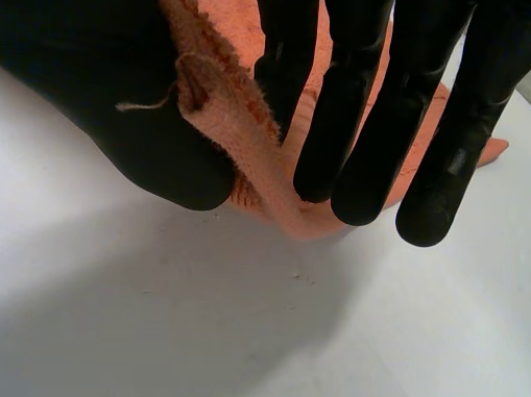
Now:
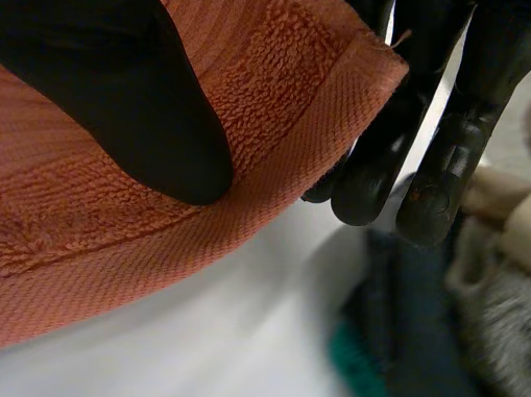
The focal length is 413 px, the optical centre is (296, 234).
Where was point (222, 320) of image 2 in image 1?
out of view
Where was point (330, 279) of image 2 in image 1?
out of view
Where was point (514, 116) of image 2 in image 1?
out of view
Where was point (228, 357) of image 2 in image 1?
out of view
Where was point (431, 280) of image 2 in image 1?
out of view
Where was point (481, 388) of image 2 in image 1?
out of view
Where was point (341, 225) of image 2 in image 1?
out of view
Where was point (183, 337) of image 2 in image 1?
out of view
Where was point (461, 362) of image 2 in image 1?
out of view
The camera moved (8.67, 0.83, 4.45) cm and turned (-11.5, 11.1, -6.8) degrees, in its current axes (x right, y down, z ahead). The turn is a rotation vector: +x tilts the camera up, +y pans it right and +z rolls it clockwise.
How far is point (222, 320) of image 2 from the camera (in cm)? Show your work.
In image 1: out of view, so can't triangulate
Depth ≈ 18.7 cm
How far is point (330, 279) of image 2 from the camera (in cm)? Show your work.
In image 1: out of view, so can't triangulate
Depth ≈ 24.6 cm
